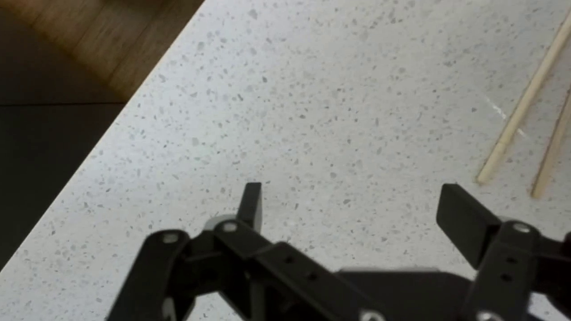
Input: is the spot at (x=228, y=101) further away than 20 inches from cam
Answer yes or no.
Output: no
Input: So is the spot at (x=196, y=137) further from the camera than 5.4 inches, would you say? Answer yes or no.
Output: yes
Input: Using depth, how far is the spot at (x=196, y=137) from the spot at (x=107, y=54), in inches?
Output: 35.3
